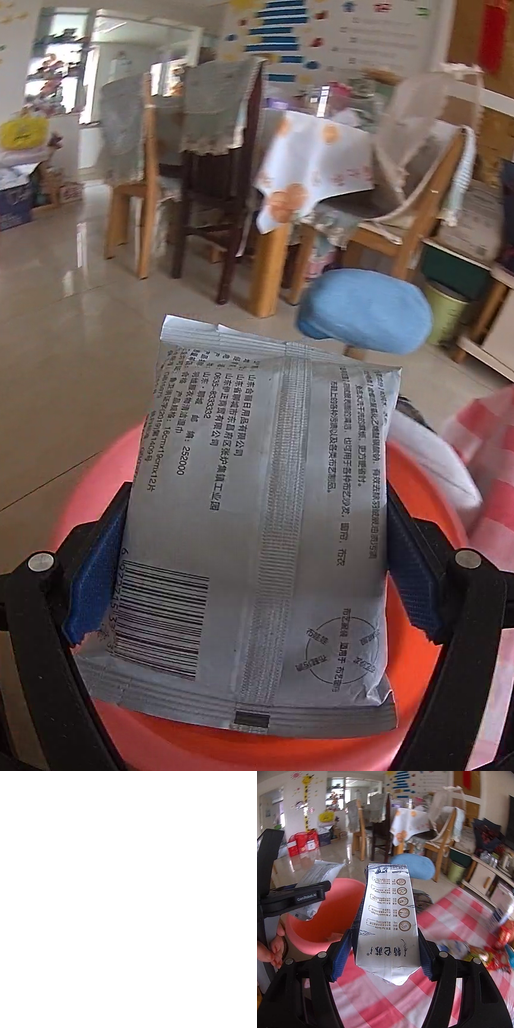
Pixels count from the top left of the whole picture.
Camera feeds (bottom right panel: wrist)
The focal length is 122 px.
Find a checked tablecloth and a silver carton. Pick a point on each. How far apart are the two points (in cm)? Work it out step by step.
Checked tablecloth: pixel (454, 913), depth ≈ 32.6 cm
Silver carton: pixel (387, 921), depth ≈ 10.7 cm
Offset in the image plane ≈ 21.7 cm
Depth offset = 32.6 − 10.7 = 21.9 cm
Straight-line distance = √(offset in the image plane² + depth offset²) = √(21.7² + 21.9²) = 30.8 cm
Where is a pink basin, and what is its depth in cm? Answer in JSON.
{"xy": [337, 917], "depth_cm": 37.6}
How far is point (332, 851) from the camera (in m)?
2.09
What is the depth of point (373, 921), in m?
0.11
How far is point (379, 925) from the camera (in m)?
0.10
